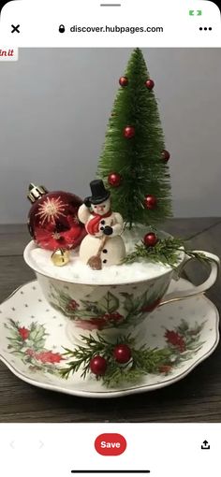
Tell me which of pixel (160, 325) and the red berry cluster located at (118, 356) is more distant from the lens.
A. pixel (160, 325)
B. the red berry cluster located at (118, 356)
A. pixel (160, 325)
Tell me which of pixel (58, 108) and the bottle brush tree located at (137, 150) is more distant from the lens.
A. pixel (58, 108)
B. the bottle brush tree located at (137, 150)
A. pixel (58, 108)
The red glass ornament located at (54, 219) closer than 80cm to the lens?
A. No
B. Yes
B. Yes
